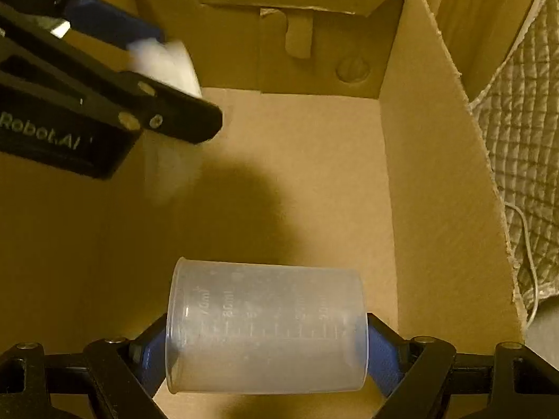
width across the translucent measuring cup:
1.7 inches.
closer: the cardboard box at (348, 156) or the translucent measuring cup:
The translucent measuring cup.
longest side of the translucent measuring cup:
2.5 inches.
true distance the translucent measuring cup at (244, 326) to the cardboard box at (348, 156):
8.4 inches.
